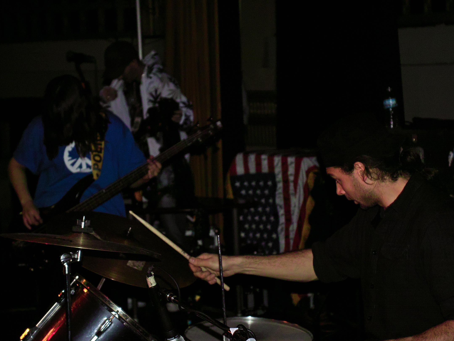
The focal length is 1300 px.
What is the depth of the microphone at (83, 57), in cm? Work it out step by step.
Opposite edges: (65, 55), (96, 61)
Actual span parallel to the image plane ≈ 14.1 cm
Span in pixels = √((96 - 65)² + (61 - 55)²) = 32 px
Distance = focal length · actual span / span in pixels = 1300 · 14.1 / 32 = 572.8 cm
